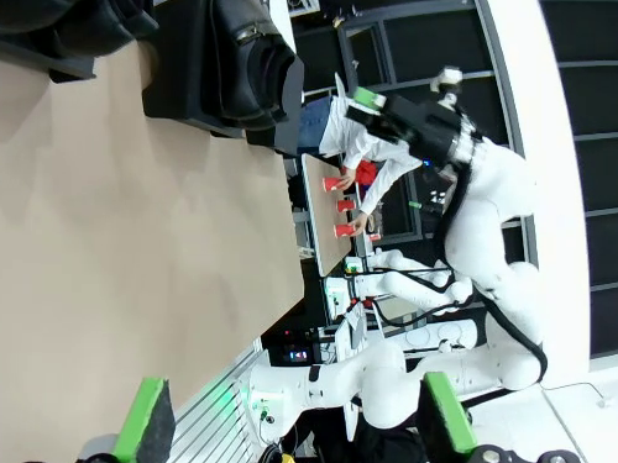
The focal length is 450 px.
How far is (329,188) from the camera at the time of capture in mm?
2443

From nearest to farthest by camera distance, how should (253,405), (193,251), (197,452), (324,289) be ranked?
1. (193,251)
2. (197,452)
3. (253,405)
4. (324,289)

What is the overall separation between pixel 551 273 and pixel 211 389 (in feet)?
13.26

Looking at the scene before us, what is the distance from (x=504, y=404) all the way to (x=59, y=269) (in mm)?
4501

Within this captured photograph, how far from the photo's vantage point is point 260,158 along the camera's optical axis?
1028 mm

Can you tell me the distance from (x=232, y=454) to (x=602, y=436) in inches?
137.16

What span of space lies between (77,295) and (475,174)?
562 millimetres

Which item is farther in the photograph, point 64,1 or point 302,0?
point 302,0

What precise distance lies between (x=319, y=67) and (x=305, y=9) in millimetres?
793

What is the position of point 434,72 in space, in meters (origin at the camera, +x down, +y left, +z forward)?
(-1.720, -1.343, 4.491)

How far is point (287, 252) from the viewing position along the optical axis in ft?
3.75

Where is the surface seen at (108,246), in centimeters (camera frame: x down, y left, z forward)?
(1.4, 21.7, 45.2)

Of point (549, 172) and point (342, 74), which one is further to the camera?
point (342, 74)

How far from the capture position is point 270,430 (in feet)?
3.42

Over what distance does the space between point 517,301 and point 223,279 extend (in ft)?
1.66

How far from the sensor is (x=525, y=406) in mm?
3781

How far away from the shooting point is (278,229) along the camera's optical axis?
3.580 feet

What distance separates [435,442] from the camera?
123 millimetres

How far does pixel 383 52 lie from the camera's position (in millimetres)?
4628

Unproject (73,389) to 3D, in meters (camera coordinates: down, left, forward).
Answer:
(0.145, 0.219, 0.359)

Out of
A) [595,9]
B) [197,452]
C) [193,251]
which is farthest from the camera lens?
[595,9]

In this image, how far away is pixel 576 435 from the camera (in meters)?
3.04
